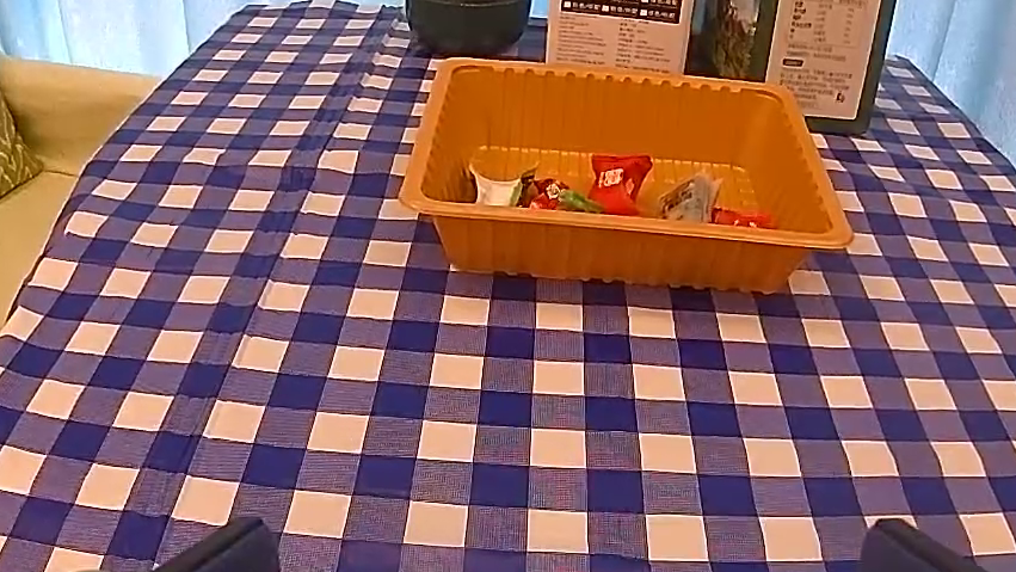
**Question:** Before I do anything, I need to know how wide the orange tray is. [cm] Round it. Answer in JSON.
**Answer:** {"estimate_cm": 27}

